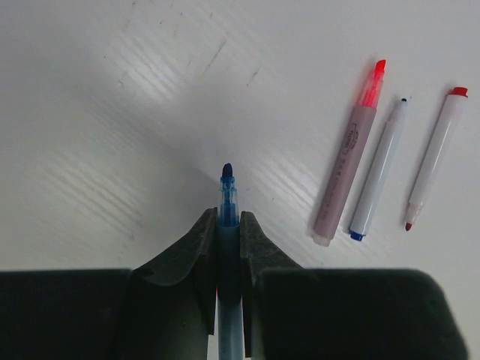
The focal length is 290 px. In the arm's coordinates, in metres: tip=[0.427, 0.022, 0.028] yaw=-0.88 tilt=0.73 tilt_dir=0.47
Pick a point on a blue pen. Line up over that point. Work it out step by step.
Blue pen: at (230, 335)
Spot straight below the gripper: (230, 216)
Error right in the image ≈ -0.006 m
Error up in the image ≈ -0.039 m
Image right, in the arm's axes = (cos(yaw), sin(yaw)) = (cos(-0.88), sin(-0.88)) = (0.637, -0.771)
Image up, in the arm's axes = (-sin(yaw), cos(yaw)) = (0.771, 0.637)
Move = error right · image right + error up · image up = -0.006 · (0.637, -0.771) + (-0.039) · (0.771, 0.637) = (-0.034, -0.020) m
New position = tip + move = (0.427, 0.022) + (-0.034, -0.020) = (0.393, 0.002) m
Length of the move = √((-0.034)² + (-0.020)²) = 0.039 m
Lined up already (within 0.02 m)? 0.039 ≥ 0.02, so no
